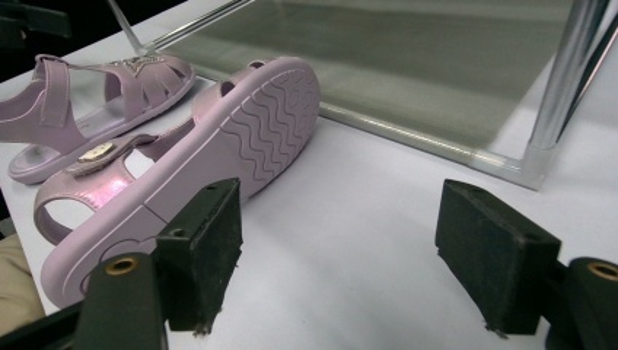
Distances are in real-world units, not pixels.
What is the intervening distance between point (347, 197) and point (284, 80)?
0.245ft

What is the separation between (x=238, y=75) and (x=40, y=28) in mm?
333

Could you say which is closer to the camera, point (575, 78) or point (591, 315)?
point (591, 315)

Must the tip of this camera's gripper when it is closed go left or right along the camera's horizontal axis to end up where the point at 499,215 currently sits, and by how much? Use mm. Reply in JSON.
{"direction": "right", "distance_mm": 37}

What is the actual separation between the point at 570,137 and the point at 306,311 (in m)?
0.173

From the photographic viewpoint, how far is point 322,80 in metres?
0.280

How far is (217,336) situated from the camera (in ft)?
0.474

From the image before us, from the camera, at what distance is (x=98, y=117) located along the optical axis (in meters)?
0.311

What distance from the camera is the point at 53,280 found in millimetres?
126

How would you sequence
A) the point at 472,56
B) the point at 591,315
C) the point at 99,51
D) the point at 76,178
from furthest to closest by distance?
the point at 99,51 > the point at 472,56 > the point at 76,178 > the point at 591,315

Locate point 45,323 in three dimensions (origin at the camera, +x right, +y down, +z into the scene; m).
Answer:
(-0.047, 0.026, 0.056)

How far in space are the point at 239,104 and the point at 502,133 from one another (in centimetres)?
15.4

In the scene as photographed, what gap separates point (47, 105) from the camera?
0.241m

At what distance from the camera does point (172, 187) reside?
0.147 metres

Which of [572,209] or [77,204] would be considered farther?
[77,204]

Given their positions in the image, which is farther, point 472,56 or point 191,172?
point 472,56

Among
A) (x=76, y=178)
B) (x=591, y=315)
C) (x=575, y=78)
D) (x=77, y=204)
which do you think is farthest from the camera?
(x=77, y=204)

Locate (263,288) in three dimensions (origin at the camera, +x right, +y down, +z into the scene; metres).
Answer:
(-0.023, 0.056, 0.156)

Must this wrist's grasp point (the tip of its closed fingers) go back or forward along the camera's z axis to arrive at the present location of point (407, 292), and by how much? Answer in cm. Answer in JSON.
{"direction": "forward", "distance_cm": 2.7}

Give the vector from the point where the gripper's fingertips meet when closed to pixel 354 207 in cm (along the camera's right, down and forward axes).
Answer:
(1.7, 1.2, 6.6)

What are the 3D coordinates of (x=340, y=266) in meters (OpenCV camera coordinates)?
(0.016, 0.045, 0.156)

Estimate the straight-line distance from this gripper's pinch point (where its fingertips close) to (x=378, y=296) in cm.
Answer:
6.0

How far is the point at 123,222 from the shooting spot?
135 millimetres

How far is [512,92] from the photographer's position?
0.213m

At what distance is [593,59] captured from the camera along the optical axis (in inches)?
8.49

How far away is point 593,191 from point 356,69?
19.1 cm

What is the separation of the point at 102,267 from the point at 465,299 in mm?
132
